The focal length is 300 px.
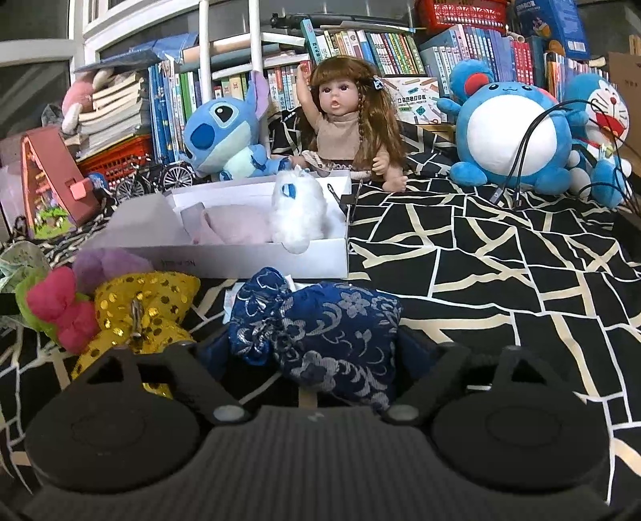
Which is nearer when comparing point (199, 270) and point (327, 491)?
point (327, 491)

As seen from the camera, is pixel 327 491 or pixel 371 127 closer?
pixel 327 491

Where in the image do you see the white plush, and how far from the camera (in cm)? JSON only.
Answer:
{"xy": [299, 213], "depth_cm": 23.6}

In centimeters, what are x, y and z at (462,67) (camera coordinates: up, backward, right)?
(32.6, -39.3, 25.1)

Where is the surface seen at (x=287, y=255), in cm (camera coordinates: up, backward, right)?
(0.1, -23.1, -2.3)

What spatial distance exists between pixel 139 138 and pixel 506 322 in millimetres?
673

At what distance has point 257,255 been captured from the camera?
0.234m

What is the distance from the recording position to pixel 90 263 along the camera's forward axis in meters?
0.187

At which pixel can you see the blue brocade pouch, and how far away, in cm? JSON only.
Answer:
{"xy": [321, 333], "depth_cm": 13.8}

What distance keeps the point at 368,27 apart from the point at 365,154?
0.324m

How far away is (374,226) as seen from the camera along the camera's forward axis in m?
0.318

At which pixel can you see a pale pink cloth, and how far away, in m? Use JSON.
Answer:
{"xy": [232, 229], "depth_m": 0.254}

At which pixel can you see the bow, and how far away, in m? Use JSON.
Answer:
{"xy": [144, 305], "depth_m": 0.170}

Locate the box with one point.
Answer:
(257, 261)

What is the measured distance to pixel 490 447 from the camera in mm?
44

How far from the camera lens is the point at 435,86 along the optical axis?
0.488 m

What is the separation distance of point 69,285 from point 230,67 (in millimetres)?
543

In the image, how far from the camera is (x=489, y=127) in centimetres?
36.3

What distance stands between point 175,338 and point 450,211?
0.317 metres

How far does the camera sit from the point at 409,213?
340 millimetres

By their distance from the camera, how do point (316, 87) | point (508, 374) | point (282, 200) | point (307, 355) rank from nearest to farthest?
point (508, 374), point (307, 355), point (282, 200), point (316, 87)

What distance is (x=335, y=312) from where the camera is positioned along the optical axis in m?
0.146
